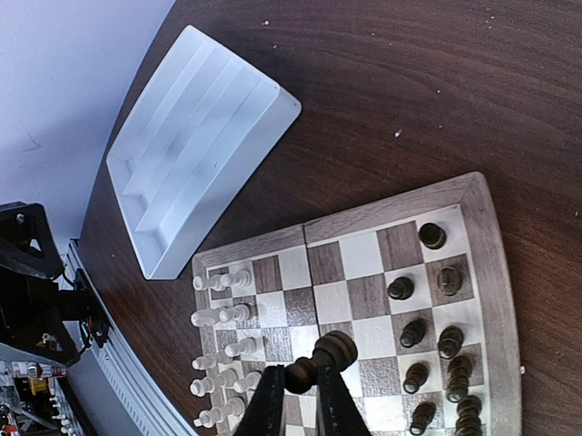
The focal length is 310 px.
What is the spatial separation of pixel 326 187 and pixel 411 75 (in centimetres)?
12.9

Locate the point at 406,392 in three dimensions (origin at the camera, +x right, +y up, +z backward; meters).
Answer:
(0.079, -0.125, -0.184)

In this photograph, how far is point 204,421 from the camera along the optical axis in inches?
8.47

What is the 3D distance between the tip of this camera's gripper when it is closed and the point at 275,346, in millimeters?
166

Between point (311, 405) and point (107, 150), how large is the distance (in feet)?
2.230

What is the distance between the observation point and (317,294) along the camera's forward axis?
0.234 m

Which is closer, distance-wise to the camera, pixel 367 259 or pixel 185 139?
pixel 367 259

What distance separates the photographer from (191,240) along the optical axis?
33.5 cm

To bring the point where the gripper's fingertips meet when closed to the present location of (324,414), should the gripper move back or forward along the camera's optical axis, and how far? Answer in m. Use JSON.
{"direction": "back", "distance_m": 0.028}

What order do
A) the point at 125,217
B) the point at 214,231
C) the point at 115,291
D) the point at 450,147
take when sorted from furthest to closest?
the point at 115,291 → the point at 125,217 → the point at 214,231 → the point at 450,147

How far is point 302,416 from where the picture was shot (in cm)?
6.4

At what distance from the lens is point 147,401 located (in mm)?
377

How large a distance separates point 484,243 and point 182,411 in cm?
40.0

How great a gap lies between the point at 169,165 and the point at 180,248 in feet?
0.456

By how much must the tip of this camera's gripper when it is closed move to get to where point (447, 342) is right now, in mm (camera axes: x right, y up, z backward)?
(88, -20, -64)

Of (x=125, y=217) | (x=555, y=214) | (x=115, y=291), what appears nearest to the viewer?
(x=555, y=214)

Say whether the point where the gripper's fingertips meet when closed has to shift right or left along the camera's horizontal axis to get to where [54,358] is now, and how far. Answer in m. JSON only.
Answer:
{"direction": "left", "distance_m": 0.158}

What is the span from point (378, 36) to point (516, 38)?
135mm

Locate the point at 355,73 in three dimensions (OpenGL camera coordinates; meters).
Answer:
(0.058, 0.138, -0.274)

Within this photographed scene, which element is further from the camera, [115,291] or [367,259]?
[115,291]

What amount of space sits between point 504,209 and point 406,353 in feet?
0.412

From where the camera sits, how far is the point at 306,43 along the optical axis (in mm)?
313

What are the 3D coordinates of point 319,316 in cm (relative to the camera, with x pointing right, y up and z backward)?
(1.9, -7.8, -23.0)

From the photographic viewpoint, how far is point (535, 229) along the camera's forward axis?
0.175 meters

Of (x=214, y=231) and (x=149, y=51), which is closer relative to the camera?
(x=214, y=231)

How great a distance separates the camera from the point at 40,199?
53.7cm

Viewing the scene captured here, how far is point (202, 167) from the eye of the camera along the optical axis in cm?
36.6
